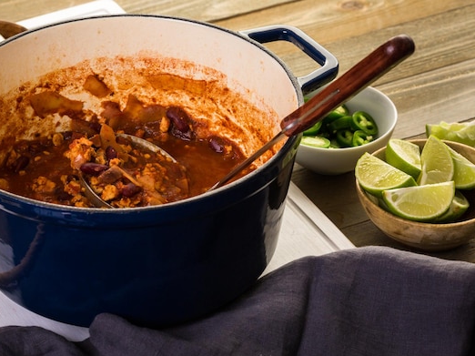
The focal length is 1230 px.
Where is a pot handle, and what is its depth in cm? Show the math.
Position in the image: (305, 47)
Opposite edges: (261, 26), (334, 77)
Span in pixels = √((334 - 261)² + (77 - 26)²) = 89 px
Physical span ≈ 6.8 cm
Distance from the camera = focal length × physical span / span in pixels = 1230 × 6.8 / 89 = 94.0 cm
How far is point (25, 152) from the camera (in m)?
1.016
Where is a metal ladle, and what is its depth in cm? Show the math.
Position in the image: (314, 103)
Opposite edges: (96, 204), (412, 51)
Span in pixels = √((412 - 96)² + (204 - 51)²) = 351 px
Physical span ≈ 22.9 cm
Distance from the camera = focal length × physical span / span in pixels = 1230 × 22.9 / 351 = 80.2 cm
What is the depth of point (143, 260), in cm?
80.9
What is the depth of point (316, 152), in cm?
103.0
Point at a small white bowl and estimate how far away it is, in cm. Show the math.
Position in the image: (353, 154)
Opposite edges: (314, 171), (391, 102)
Span in pixels = √((391 - 314)² + (171 - 102)²) = 103 px
Physical span ≈ 8.8 cm
Distance from the camera = focal length × physical span / span in pixels = 1230 × 8.8 / 103 = 105.1 cm
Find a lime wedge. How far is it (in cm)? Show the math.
Position in the image: (420, 200)
Opposite edges: (386, 204), (454, 195)
Span in pixels = √((454 - 386)² + (204 - 195)²) = 69 px
Physical span ≈ 5.4 cm
Distance from the camera = focal length × physical span / span in pixels = 1230 × 5.4 / 69 = 96.3 cm
